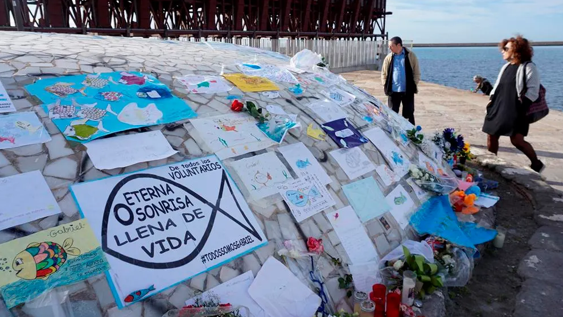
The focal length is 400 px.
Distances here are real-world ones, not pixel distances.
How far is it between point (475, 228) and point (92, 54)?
4.23 metres

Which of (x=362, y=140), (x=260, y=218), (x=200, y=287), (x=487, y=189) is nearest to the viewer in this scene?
(x=200, y=287)

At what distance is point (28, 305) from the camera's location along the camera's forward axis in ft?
6.66

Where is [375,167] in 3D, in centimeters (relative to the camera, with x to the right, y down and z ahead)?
(95, 9, 404)

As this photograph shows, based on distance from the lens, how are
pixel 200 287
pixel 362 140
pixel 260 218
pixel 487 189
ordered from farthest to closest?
pixel 487 189 > pixel 362 140 > pixel 260 218 > pixel 200 287

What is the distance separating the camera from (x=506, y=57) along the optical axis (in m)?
5.67

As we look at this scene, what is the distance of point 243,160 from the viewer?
326cm

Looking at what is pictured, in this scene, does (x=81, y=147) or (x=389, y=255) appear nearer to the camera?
(x=81, y=147)

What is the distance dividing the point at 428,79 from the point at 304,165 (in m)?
29.5

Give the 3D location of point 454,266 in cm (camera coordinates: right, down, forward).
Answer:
(146, 91, 338)

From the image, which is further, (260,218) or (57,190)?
(260,218)

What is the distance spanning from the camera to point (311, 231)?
3100 mm

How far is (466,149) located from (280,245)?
4.43m

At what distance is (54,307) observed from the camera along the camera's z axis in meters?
2.07

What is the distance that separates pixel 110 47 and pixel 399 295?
3860 millimetres

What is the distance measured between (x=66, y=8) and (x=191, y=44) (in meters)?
9.67

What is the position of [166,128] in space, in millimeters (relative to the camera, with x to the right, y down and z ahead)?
(-910, -239, 3164)

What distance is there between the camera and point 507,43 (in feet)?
18.3

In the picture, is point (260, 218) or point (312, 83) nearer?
point (260, 218)

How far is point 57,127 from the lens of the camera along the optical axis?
282cm

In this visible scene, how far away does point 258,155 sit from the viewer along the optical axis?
11.1 ft

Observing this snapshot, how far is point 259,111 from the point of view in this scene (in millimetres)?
3773

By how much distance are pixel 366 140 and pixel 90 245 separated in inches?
115
